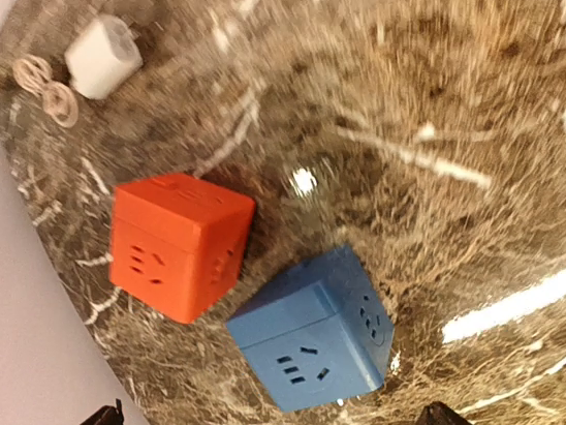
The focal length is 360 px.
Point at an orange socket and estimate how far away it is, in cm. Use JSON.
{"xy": [181, 225], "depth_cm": 16.0}
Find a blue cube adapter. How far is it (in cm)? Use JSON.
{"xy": [314, 333], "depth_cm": 14.8}
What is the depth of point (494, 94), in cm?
13.8
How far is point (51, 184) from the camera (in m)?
0.288
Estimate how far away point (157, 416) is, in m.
0.326
